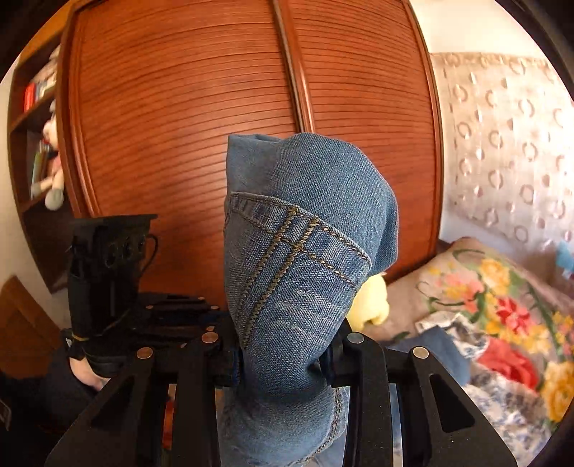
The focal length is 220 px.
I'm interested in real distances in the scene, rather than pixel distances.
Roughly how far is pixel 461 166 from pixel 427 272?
4.247 ft

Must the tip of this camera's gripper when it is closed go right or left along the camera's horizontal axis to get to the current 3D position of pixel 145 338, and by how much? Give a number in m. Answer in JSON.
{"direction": "left", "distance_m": 0.082}

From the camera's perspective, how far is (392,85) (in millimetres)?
610

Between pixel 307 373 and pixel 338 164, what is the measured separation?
76mm

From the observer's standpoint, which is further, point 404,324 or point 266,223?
point 404,324

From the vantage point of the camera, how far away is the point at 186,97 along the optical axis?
449 millimetres

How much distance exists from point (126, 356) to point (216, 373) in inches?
2.43

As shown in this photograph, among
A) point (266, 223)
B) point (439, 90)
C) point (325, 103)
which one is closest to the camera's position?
point (266, 223)

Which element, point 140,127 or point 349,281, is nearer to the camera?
point 349,281

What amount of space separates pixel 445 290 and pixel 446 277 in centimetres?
9.4

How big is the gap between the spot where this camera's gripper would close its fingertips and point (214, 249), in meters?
0.543

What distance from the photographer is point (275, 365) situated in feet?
0.230

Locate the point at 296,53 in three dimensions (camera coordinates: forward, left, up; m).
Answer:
(0.478, -0.044, 0.537)

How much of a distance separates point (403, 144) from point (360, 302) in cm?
61.7

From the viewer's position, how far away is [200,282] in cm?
65.6

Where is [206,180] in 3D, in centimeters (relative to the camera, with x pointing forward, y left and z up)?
(55.5, 20.1, 15.3)

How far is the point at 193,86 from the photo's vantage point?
1.454 feet

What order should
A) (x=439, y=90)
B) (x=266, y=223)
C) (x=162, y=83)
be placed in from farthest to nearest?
(x=439, y=90), (x=162, y=83), (x=266, y=223)

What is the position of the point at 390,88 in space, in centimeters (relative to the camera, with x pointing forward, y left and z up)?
(61.3, -41.0, 56.0)

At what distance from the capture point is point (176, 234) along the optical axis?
58.0 centimetres

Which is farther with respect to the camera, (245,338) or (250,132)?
(250,132)

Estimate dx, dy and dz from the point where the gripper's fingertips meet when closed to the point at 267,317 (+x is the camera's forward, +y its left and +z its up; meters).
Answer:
(-0.058, 0.006, 0.010)

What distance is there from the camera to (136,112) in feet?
1.367

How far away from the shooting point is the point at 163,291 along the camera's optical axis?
623 mm

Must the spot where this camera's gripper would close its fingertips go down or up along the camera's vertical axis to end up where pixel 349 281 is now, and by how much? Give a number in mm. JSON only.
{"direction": "up", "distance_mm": 22}

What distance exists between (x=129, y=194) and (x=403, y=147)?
0.951 m

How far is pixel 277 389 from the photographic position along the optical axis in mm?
72
